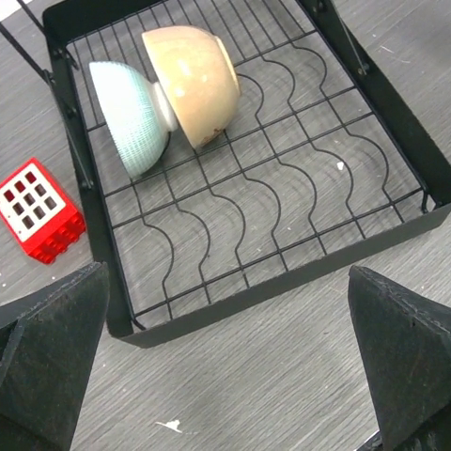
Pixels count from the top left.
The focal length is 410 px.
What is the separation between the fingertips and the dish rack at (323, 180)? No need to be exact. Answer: 10 inches.
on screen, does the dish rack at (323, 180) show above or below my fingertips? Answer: Above.
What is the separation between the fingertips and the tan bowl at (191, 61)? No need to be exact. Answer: 10 inches.
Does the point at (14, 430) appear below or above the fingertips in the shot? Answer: Below.
